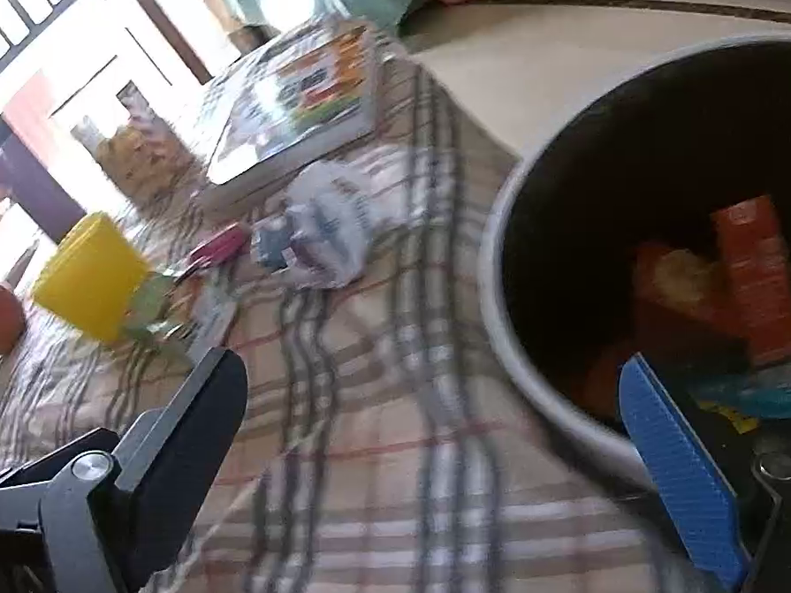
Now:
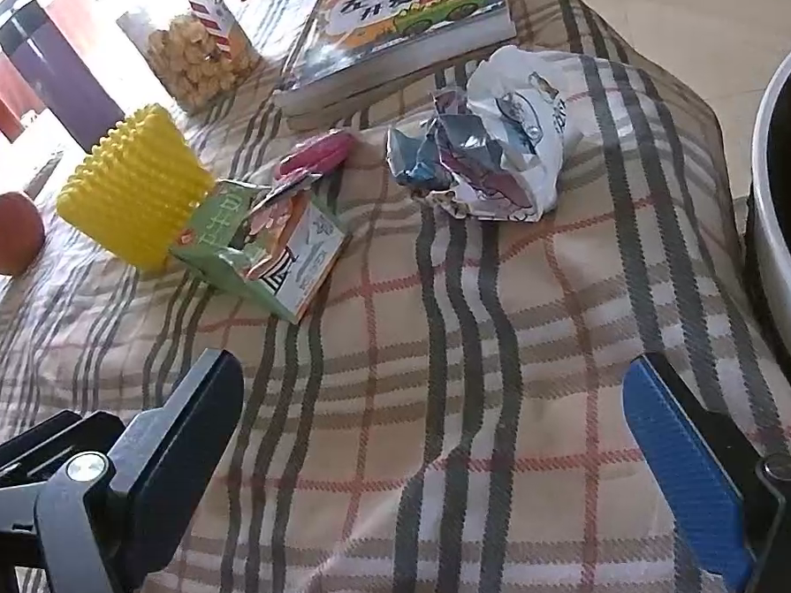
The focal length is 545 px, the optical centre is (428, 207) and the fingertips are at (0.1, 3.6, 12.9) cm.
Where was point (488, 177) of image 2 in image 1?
[315, 258]
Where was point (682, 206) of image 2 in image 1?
[441, 266]
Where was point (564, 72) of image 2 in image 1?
[389, 165]
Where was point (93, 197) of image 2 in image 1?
[59, 286]
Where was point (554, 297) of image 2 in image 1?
[355, 340]
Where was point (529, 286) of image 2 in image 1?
[341, 333]
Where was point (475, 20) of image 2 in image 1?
[339, 122]
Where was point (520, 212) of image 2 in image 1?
[332, 282]
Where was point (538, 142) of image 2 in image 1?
[337, 231]
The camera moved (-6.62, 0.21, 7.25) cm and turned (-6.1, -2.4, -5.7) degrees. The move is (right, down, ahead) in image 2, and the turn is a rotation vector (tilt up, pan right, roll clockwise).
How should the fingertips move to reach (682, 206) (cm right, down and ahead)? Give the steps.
Match in image 1: (441, 266)
Lens distortion: too large to triangulate
Depth ≈ 15.7 cm
Right of the camera ≈ 7.9 cm
Down from the camera ≈ 0.0 cm
From the fingertips = (right, down, depth) - fingertips = (7.9, 0.0, 15.7) - (0.1, 3.6, 12.9) = (7.8, -3.6, 2.8) cm
Would the fingertips close on that exact spot? no
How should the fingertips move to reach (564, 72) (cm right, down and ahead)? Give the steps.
Match in image 1: (389, 165)
Lens distortion: small
Corrected for the turn = (389, 165) rotated by (6.1, 2.4, 5.7) degrees = (419, 104)
Shift in x = 419 - 564 = -145 px
Pixels from centre = 419 - 428 = -9 px
Depth = (focal length · move right - pixels from centre · move ahead) / shift = (545 · (-6.62) - (-9) · 7.25) / (-145) = (-3607.9 - (-65.25)) / (-145) = -3542.65 / (-145) = 24.4 cm
Right of the camera ≈ 6.3 cm
Down from the camera ≈ -6.4 cm
From the fingertips = (right, down, depth) - fingertips = (6.3, -6.4, 24.4) - (0.1, 3.6, 12.9) = (6.2, -10.0, 11.5) cm
Would the fingertips close on that exact spot? no
